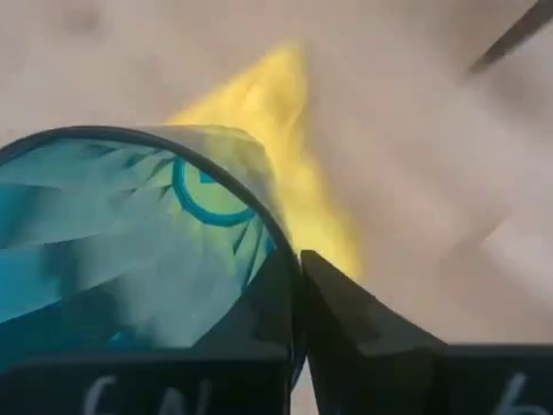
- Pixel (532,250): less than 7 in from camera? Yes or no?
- no
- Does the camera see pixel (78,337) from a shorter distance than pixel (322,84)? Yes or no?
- yes
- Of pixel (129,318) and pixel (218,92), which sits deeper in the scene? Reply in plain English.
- Pixel (218,92), by depth.
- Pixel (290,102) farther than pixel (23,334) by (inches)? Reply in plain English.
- 9.4 in behind.
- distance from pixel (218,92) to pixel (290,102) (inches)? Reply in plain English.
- 3.2 in or so.
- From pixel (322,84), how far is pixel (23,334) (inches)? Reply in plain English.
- Roughly 13.0 in.
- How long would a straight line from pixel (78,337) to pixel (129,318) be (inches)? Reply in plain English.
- Just about 0.7 in.
